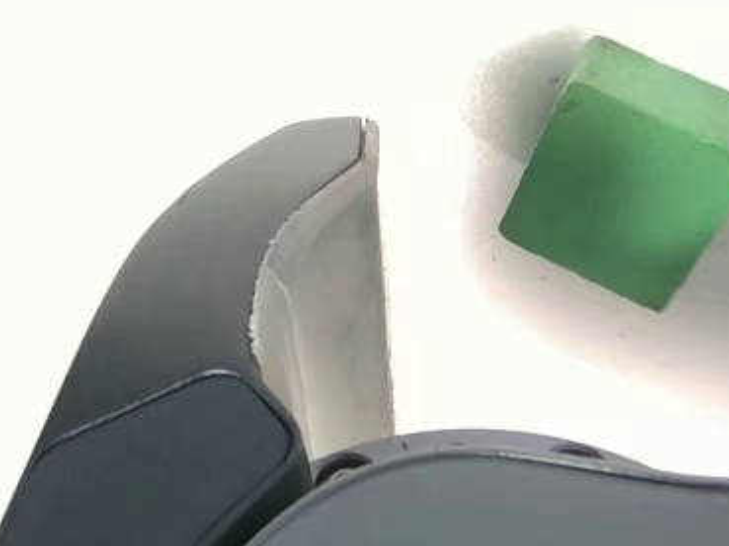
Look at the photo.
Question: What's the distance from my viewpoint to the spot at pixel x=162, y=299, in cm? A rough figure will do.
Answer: Close to 9 centimeters.

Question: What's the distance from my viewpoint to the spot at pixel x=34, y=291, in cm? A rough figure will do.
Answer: Close to 30 centimeters.

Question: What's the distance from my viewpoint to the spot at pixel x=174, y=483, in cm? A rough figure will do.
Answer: Close to 7 centimeters.

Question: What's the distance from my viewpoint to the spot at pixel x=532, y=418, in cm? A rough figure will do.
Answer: Close to 24 centimeters.

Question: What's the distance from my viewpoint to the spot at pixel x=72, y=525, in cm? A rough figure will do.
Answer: Close to 7 centimeters.

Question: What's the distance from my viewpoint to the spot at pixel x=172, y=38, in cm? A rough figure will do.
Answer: Close to 22 centimeters.

